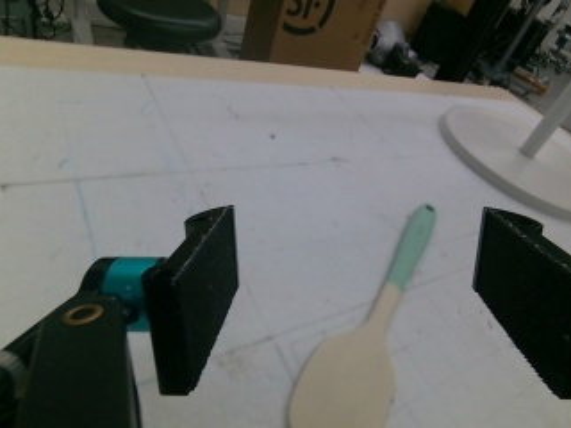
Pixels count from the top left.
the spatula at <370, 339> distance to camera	20 cm
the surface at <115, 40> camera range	169 cm
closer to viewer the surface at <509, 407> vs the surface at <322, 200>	The surface at <509, 407>
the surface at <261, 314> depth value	19 cm
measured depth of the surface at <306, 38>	166 cm
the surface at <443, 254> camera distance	27 cm
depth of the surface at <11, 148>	23 cm
